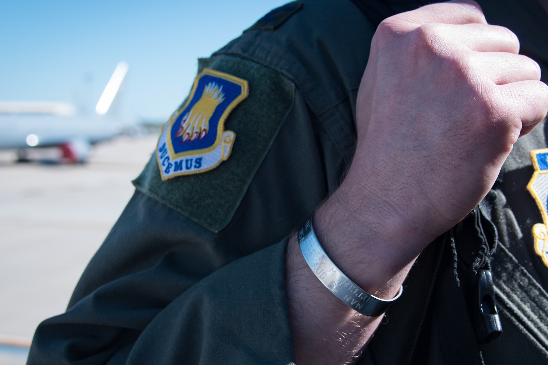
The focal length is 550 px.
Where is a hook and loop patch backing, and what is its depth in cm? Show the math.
Position in the image: (219, 140)
Edges: (175, 208), (263, 66)
Size in pixels = √((263 − 175)² + (208 − 66)²) = 167 px
Physical size ≈ 10.0 cm
Distance = focal length × physical size / size in pixels = 550 × 10.0 / 167 = 32.9 cm
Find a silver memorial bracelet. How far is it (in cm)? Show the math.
Position in the image: (338, 277)
Edges: (298, 238), (379, 315)
Size in pixels = √((379 − 298)² + (315 − 238)²) = 112 px
Physical size ≈ 5.5 cm
Distance = focal length × physical size / size in pixels = 550 × 5.5 / 112 = 27.0 cm
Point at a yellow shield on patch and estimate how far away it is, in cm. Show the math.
Position in the image: (201, 125)
Edges: (168, 178), (230, 74)
Size in pixels = √((230 − 168)² + (178 − 74)²) = 121 px
Physical size ≈ 7.4 cm
Distance = focal length × physical size / size in pixels = 550 × 7.4 / 121 = 33.6 cm
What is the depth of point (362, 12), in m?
0.358
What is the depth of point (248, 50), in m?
0.351
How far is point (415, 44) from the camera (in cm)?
26.2
